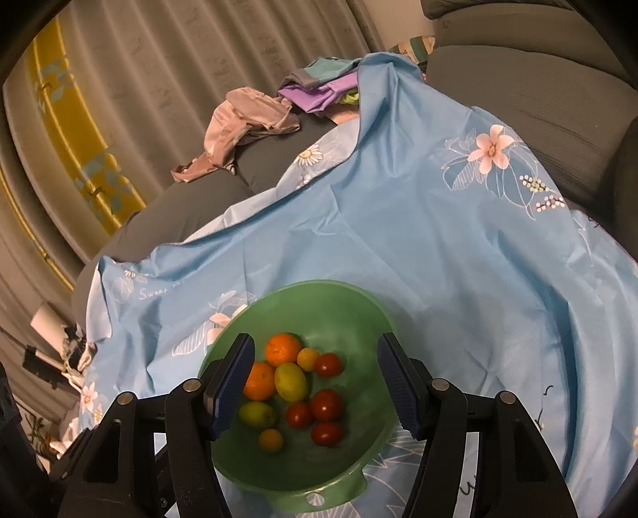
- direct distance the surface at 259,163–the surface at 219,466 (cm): 59.1
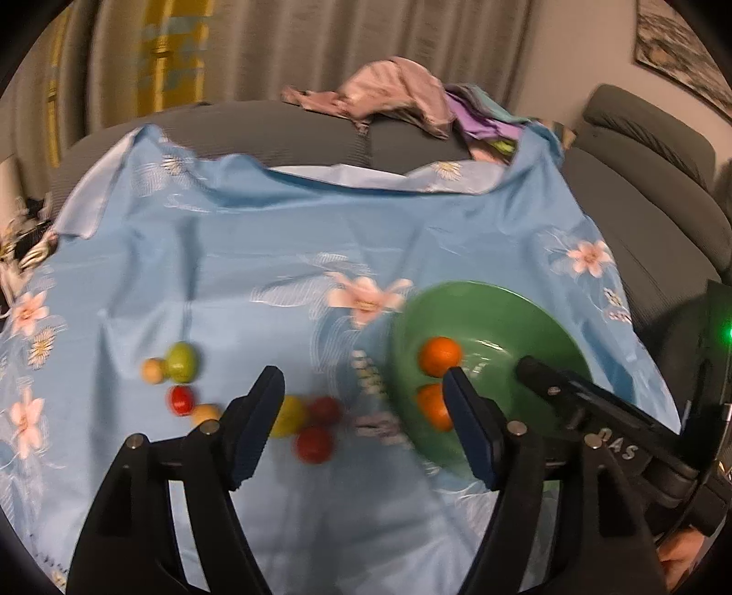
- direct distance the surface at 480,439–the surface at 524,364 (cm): 11.1
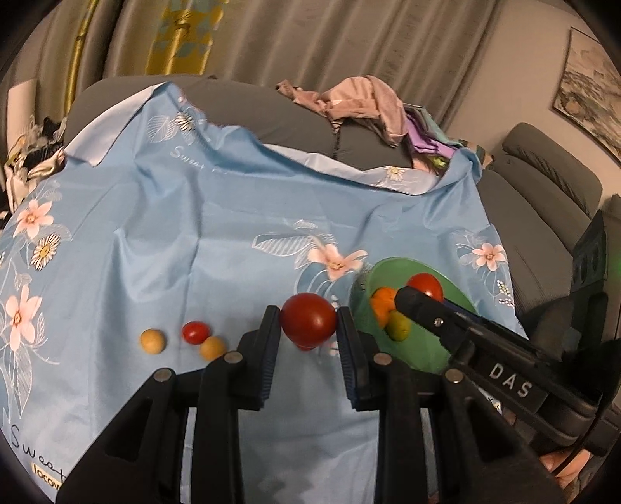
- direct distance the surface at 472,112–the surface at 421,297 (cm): 155.5
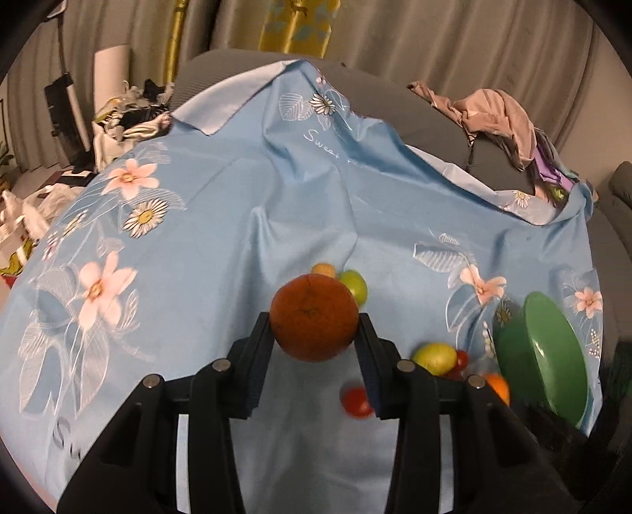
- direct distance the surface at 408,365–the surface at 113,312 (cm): 24.1
